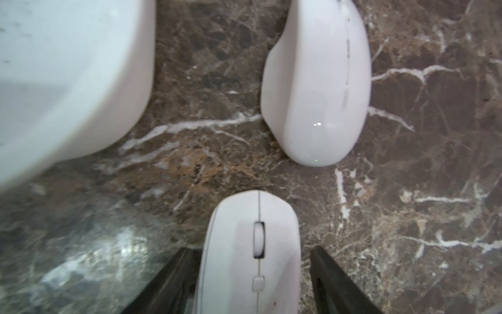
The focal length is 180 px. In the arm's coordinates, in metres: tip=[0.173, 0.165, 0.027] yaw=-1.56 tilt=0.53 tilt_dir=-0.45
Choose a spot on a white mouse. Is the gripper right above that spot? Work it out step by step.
White mouse: at (244, 286)
Going straight down, the gripper lands at: (250, 257)
Offset right in the picture ≈ -0.005 m
Offset up in the picture ≈ -0.010 m
Picture right, in the arm's axes = (cos(yaw), sin(yaw)) = (cos(-1.56), sin(-1.56)) = (0.011, -1.000)
Picture up, in the arm's axes = (-sin(yaw), cos(yaw)) = (1.000, 0.011)
Move = offset right × picture right + offset up × picture up = -0.005 × (0.011, -1.000) + (-0.010) × (1.000, 0.011) = (-0.010, 0.005) m
Target = tip + move = (0.173, 0.165) + (-0.010, 0.005) = (0.163, 0.170) m
Distance to move = √((-0.010)² + 0.005²) = 0.011 m
Lined up (within 0.02 m)? 0.011 < 0.02, so yes
